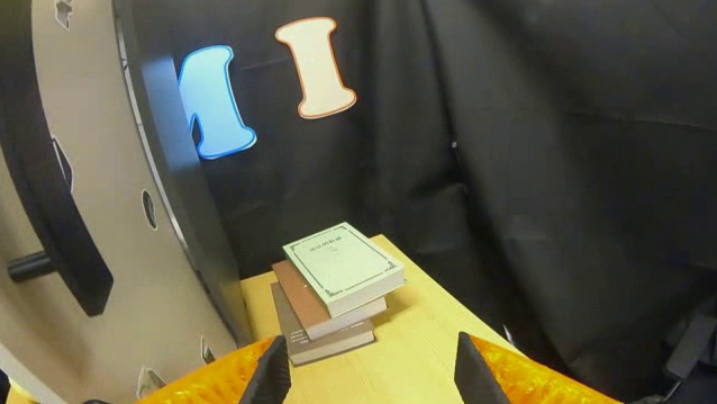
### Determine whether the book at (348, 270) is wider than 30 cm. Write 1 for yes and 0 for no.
0

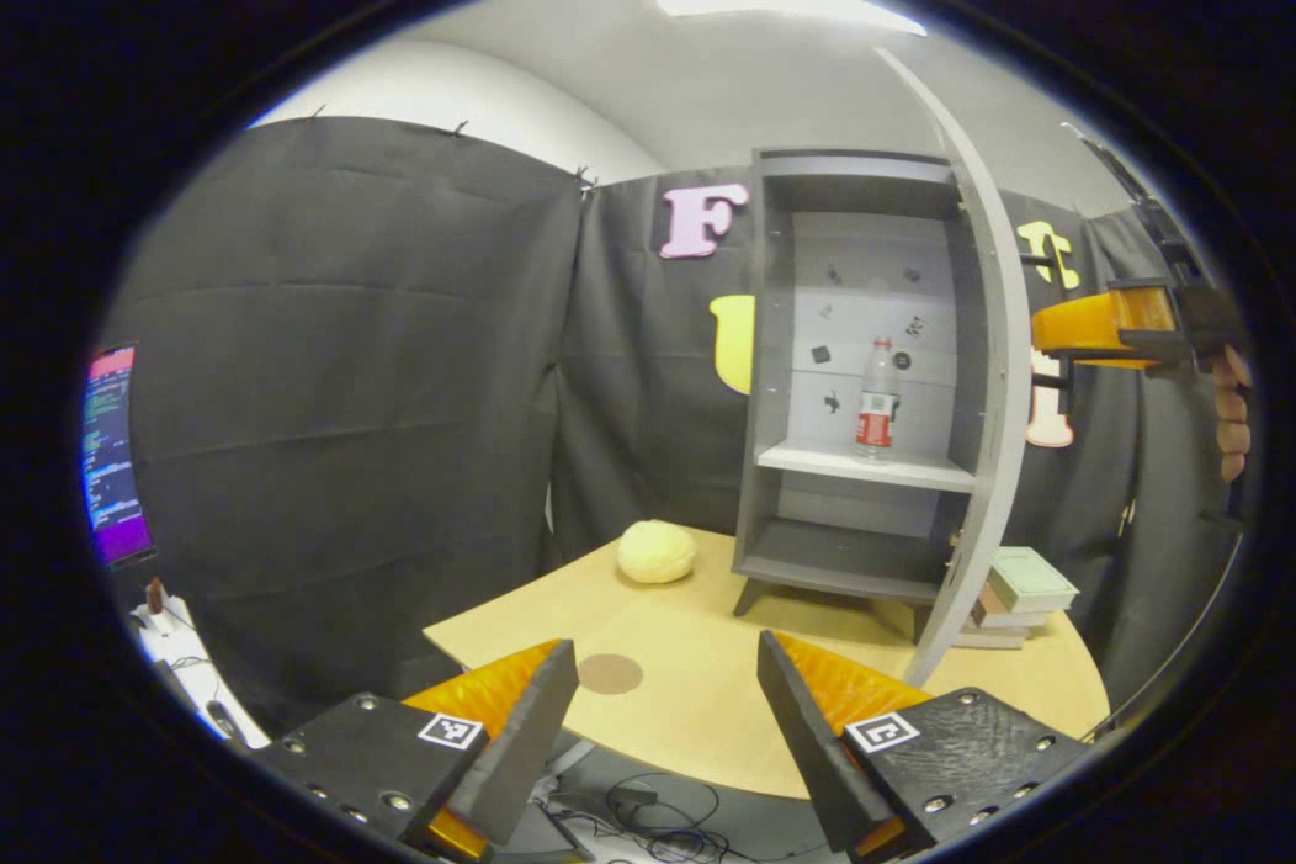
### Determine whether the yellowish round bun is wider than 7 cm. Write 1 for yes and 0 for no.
1

